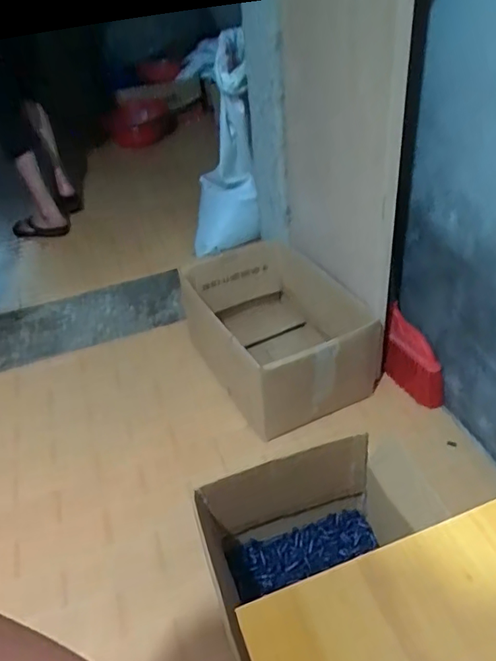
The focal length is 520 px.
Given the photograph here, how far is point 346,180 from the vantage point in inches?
50.25

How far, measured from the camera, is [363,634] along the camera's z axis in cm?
34.1

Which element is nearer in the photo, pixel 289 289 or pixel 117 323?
pixel 289 289

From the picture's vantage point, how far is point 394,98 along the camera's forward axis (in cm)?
80.4

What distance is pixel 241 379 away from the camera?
1061 mm

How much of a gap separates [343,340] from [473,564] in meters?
0.658

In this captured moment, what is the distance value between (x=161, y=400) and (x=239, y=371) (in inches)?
12.07

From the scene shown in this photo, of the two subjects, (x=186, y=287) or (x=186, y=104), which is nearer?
(x=186, y=287)

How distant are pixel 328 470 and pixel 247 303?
64.1 centimetres

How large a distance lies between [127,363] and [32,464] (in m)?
0.325

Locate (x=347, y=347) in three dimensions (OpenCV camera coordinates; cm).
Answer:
(20.0, 3.5, 103.5)

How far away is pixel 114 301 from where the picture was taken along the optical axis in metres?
1.490

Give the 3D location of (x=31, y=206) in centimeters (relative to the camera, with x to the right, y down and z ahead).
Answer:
(-80.2, -46.1, 192.2)

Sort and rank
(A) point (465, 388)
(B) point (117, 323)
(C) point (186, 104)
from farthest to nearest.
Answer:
(C) point (186, 104) → (B) point (117, 323) → (A) point (465, 388)

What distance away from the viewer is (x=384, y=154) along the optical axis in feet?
2.989

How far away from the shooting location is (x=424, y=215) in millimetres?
960

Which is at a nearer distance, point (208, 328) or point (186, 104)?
point (208, 328)

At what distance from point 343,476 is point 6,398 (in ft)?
3.016

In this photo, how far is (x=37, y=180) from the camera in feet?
5.994

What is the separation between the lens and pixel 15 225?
200.8cm

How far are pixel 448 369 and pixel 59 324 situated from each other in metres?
1.066

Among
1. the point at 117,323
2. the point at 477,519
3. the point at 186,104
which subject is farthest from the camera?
the point at 186,104

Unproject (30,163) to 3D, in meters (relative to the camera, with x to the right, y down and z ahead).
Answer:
(-0.750, -0.573, 1.783)
